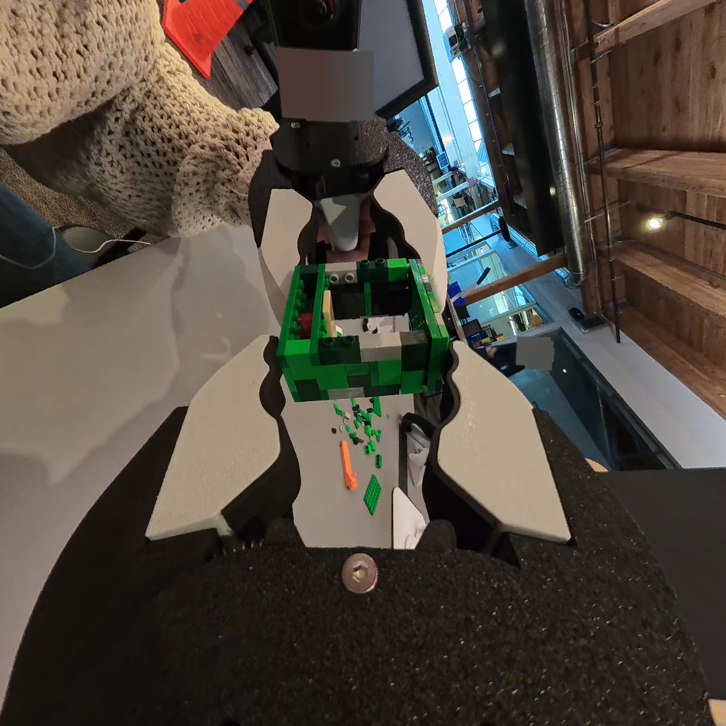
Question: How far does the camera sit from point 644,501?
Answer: ~50.2 centimetres

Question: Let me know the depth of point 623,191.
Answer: ~416.4 centimetres

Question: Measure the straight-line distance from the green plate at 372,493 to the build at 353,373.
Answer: ~44.3 centimetres

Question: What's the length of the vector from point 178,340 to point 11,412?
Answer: ~12.6 centimetres

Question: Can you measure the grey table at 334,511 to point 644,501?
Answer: ~51.2 centimetres

